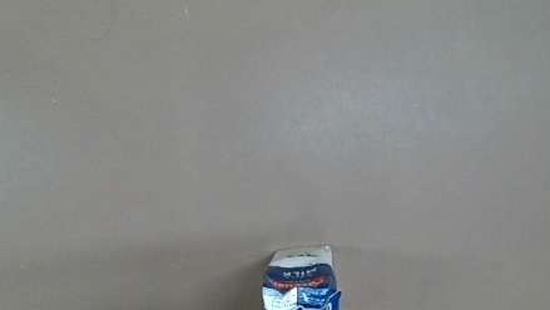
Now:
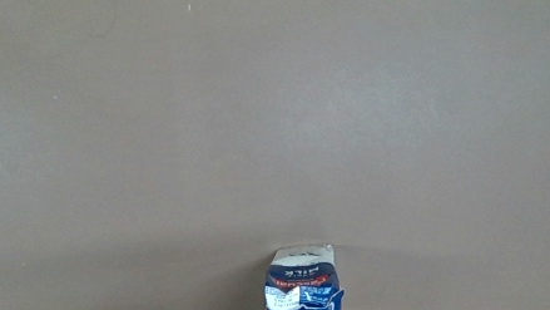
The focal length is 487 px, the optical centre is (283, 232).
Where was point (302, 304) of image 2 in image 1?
[299, 305]
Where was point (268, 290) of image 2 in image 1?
[266, 291]
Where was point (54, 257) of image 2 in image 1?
[53, 260]
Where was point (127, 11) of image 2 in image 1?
[124, 15]
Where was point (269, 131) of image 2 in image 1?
[267, 132]
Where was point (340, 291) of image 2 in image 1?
[337, 292]
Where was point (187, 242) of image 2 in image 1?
[185, 244]
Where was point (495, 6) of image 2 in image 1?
[491, 8]
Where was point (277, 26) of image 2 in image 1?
[274, 29]
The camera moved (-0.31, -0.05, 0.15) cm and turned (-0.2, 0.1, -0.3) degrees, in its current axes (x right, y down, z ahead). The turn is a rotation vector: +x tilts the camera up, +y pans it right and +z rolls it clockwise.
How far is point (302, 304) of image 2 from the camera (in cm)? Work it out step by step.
In image 1: (299, 305)
Lens distortion: small
Corrected for the turn = (299, 305) rotated by (0.2, -0.1, 0.3) degrees = (298, 303)
Parallax in x = 298 - 302 = -4 px, too small to triangulate
Estimated depth ≈ 44.5 cm
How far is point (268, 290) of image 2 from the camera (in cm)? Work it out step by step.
In image 1: (266, 291)
Lens distortion: small
Corrected for the turn = (266, 291) rotated by (0.2, -0.1, 0.3) degrees = (265, 289)
Parallax in x = 265 - 268 = -3 px, too small to triangulate
Estimated depth ≈ 44.6 cm
